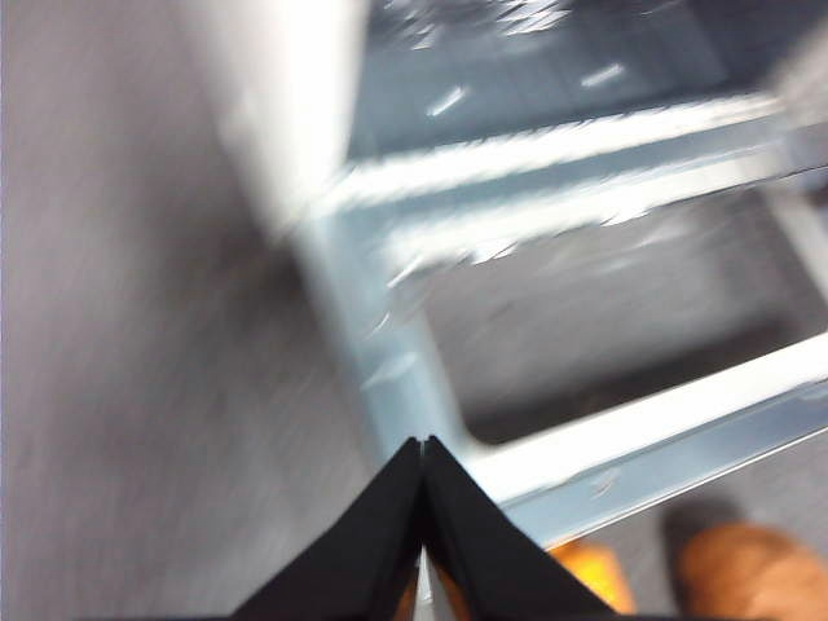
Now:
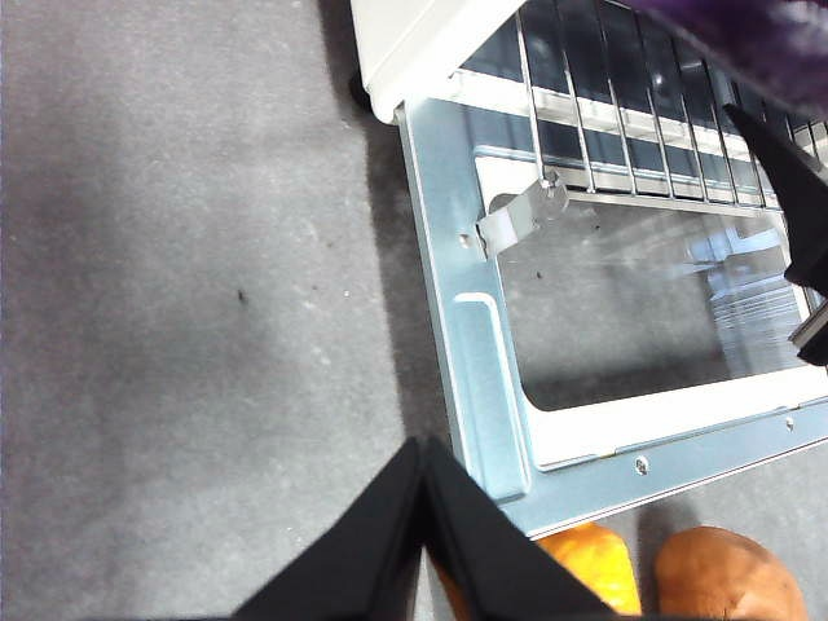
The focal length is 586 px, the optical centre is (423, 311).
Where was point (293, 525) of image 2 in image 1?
hidden
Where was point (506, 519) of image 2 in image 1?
on the gripper
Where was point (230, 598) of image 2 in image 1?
out of view
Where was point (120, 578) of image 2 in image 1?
out of view
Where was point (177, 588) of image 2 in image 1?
out of view
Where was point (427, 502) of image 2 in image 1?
on the gripper
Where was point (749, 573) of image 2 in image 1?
[765, 572]
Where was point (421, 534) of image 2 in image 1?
on the gripper
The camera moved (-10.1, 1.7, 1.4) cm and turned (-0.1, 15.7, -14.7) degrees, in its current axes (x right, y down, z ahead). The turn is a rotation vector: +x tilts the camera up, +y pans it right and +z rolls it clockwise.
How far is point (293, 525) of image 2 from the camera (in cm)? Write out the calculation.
In image 1: hidden, so can't triangulate
Depth ≈ 20.0 cm
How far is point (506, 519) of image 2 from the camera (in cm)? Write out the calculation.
In image 1: it moves with the camera, so can't triangulate
Depth ≈ 8.5 cm
